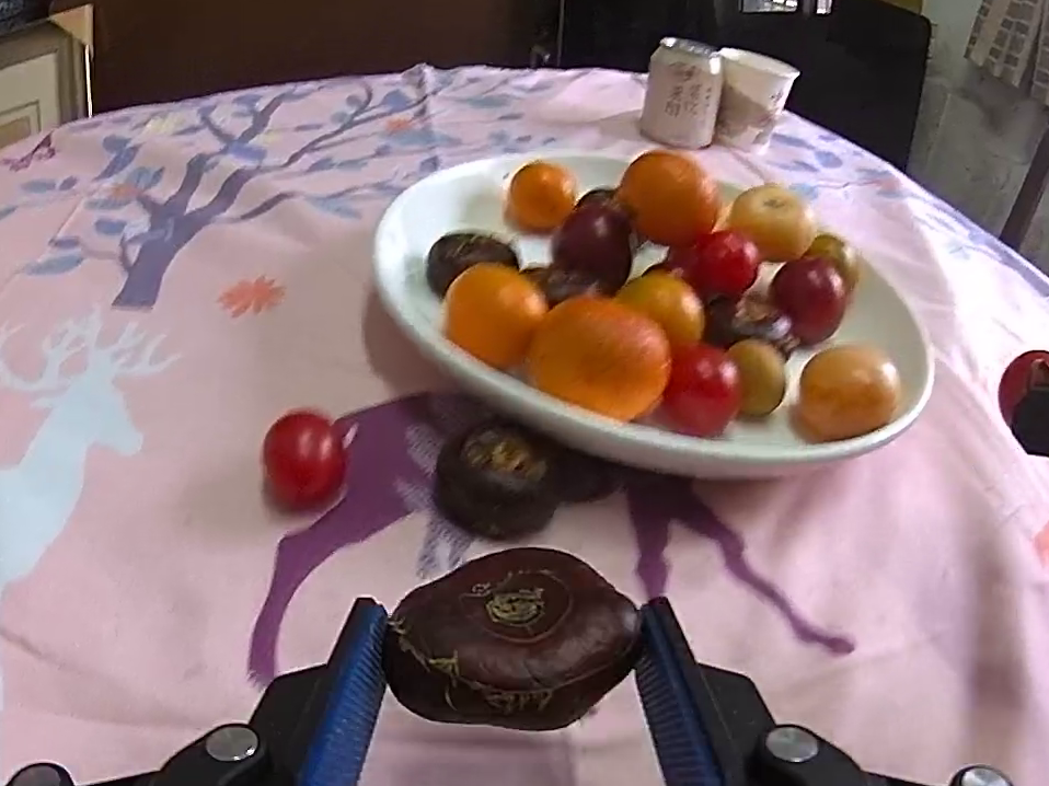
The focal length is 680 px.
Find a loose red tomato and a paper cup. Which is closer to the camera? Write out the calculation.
Loose red tomato: pixel (302, 457), depth ≈ 20.1 cm
Paper cup: pixel (756, 92), depth ≈ 49.7 cm
Depths: 20.1 < 49.7
Closer: loose red tomato
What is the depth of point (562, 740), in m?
0.16
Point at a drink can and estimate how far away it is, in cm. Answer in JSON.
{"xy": [681, 92], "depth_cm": 49.4}
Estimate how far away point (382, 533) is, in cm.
20.9
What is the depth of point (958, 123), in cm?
129.1
